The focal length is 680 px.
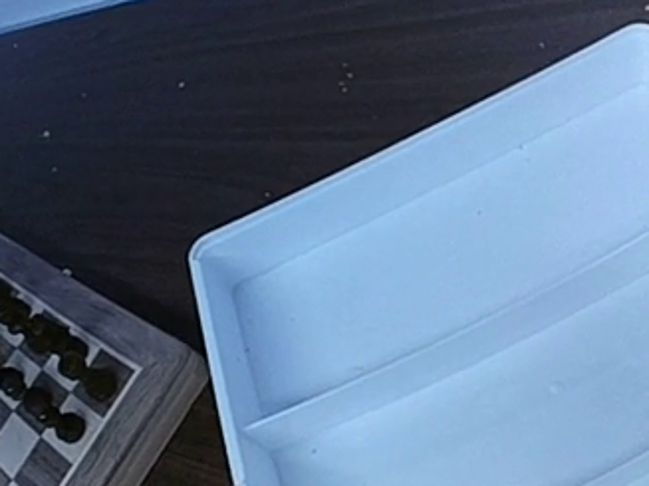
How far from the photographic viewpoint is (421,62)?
0.417 metres

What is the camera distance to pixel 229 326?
33.6 centimetres

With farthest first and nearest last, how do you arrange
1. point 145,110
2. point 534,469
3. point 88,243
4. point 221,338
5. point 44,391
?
point 145,110 > point 88,243 > point 44,391 > point 221,338 > point 534,469

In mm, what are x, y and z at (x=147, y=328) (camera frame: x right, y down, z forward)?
(-92, 46, 345)

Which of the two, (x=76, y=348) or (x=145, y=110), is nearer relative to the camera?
(x=76, y=348)

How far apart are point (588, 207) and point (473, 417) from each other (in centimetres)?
11.7

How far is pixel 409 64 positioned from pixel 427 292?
0.557 ft

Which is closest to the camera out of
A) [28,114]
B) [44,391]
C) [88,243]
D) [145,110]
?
[44,391]

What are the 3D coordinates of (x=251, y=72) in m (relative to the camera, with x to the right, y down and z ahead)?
(-0.054, -0.124, 0.478)

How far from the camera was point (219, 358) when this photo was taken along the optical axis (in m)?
0.299

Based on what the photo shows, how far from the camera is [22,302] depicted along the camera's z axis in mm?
384

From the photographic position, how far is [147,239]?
420mm

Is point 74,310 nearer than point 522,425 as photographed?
No

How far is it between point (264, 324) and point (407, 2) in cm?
25.5

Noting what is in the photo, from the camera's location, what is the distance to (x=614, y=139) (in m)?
0.325

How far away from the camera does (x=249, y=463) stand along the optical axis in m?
0.272

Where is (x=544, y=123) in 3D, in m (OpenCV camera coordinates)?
(0.116, -0.061, 0.338)

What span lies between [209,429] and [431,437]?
0.114 meters

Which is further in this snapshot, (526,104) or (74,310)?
(74,310)

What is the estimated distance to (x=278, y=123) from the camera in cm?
43.3

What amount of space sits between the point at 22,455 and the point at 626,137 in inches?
14.14

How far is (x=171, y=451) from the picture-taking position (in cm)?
32.8

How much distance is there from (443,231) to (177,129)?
0.227m
